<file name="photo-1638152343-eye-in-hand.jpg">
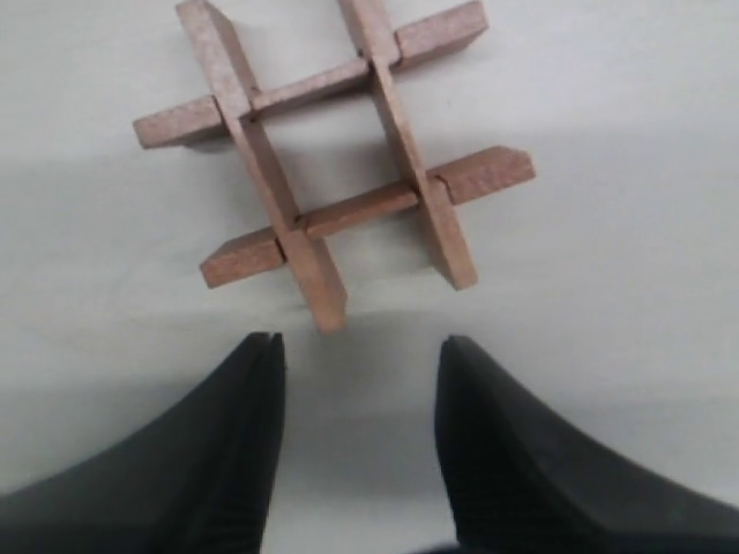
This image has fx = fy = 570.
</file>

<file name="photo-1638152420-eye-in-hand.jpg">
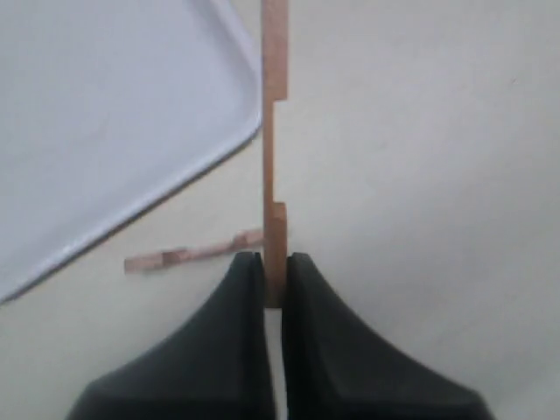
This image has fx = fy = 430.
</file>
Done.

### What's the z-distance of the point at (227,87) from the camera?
About 23.0 cm from the camera.

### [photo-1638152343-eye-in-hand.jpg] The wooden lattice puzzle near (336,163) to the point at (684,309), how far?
Around 9.6 cm, point to point.

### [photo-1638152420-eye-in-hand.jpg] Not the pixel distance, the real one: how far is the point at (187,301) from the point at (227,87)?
Looks like 11.3 cm.

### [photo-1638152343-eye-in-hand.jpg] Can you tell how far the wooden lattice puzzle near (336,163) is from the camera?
That's 14.1 cm.

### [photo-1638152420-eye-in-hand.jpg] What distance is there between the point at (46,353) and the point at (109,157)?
Just about 10.3 cm.

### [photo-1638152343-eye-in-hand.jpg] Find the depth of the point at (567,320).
The depth is 14.7 cm.

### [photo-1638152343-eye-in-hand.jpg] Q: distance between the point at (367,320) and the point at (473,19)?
Somewhere around 7.6 cm.

